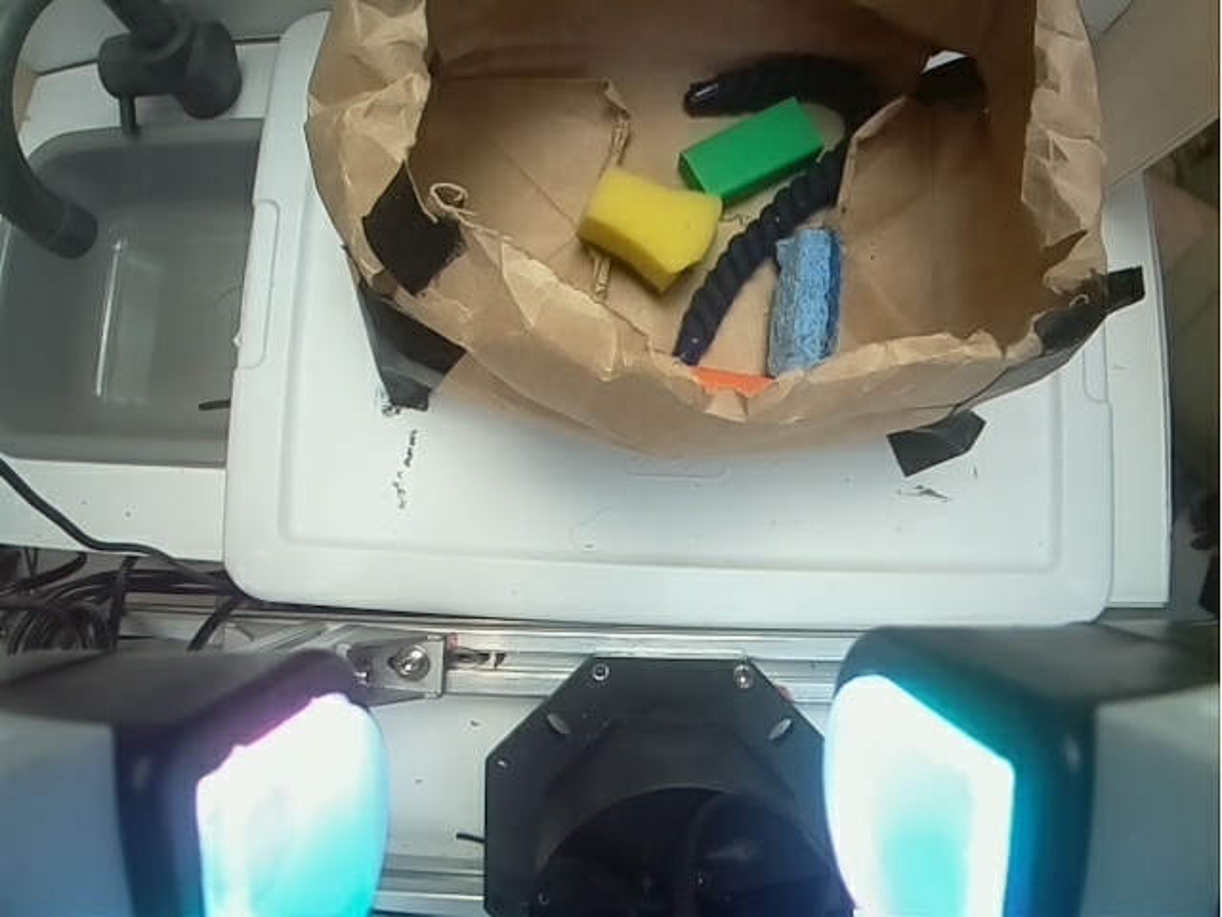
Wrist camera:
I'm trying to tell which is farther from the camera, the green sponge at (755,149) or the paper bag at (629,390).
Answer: The green sponge lies farther out.
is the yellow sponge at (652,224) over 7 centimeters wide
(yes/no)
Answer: no
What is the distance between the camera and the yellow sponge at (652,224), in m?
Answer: Its depth is about 0.260 meters.
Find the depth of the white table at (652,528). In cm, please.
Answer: Around 28.4 centimeters.
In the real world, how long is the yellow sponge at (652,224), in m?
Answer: I make the yellow sponge at (652,224) about 0.054 meters.
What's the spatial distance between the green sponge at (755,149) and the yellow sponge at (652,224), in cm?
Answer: Straight line: 7.2 centimeters.
